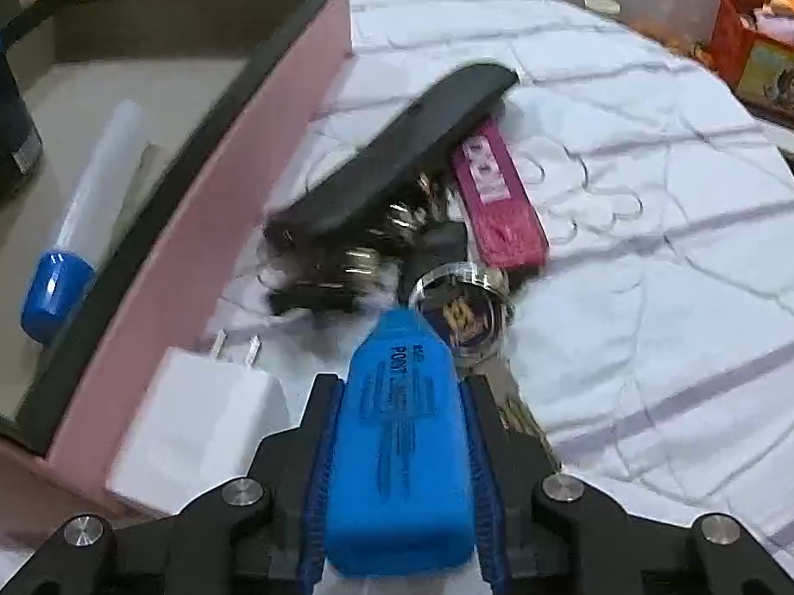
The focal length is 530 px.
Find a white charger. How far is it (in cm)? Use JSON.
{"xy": [201, 432], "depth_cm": 13.3}
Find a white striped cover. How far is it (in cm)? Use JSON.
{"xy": [667, 221], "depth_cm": 20.9}
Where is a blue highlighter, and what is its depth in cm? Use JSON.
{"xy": [400, 454], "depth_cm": 9.2}
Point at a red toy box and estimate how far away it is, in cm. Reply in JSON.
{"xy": [788, 74], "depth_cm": 78.0}
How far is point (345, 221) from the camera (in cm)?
18.6
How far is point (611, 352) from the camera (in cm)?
16.7
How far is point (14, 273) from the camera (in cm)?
19.1
